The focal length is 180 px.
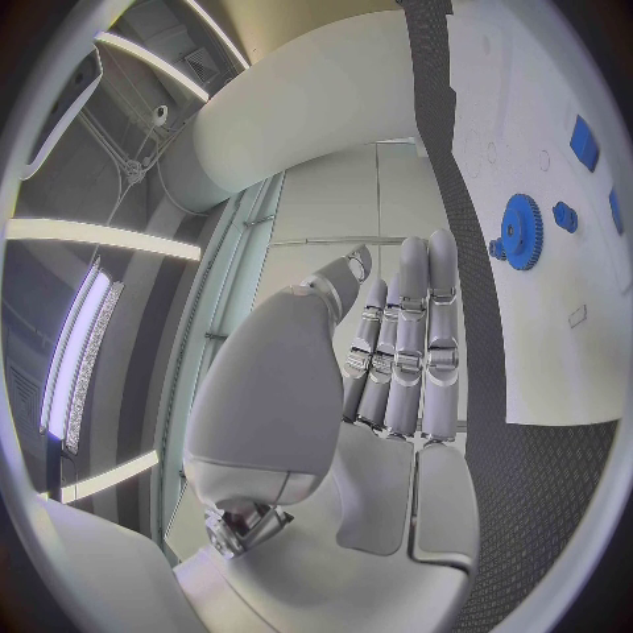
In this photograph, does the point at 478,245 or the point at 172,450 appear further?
the point at 172,450

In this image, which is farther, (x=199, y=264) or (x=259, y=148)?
(x=199, y=264)

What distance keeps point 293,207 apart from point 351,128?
680 mm

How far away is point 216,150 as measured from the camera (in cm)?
111.3

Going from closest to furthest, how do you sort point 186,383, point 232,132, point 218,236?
point 232,132 → point 186,383 → point 218,236

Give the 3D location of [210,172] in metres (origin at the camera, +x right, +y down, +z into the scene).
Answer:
(-1.015, -1.083, 1.283)

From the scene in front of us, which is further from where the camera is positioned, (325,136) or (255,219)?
(255,219)

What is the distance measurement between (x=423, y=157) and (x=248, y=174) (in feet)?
5.045

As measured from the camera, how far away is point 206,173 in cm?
128.4

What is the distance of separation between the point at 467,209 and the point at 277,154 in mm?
1492

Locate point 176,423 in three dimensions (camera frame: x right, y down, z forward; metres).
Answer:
(-1.279, 0.759, 1.195)

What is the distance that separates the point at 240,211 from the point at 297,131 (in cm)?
134.9

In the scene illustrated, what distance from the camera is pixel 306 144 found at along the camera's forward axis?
1135mm

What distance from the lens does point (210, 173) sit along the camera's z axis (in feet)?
4.263

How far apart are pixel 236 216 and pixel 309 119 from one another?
1.450 metres

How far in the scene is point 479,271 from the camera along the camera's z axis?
0.203m

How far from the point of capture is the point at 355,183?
4.107ft

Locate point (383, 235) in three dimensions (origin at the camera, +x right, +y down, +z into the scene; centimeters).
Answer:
(40.8, -42.5, 107.2)

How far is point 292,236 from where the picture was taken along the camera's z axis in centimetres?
129.8

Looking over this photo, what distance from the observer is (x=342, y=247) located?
114.2cm

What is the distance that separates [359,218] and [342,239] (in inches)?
7.14

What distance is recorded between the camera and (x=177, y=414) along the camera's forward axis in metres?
1.220

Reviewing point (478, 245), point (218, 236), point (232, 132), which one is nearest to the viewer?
point (478, 245)
